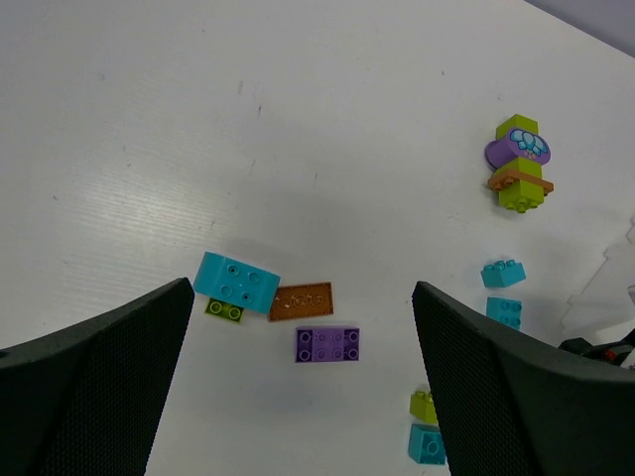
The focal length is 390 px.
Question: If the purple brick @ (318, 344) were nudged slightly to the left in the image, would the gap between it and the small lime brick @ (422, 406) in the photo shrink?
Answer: no

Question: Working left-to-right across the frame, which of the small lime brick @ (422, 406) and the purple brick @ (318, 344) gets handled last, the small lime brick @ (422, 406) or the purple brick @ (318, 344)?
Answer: the small lime brick

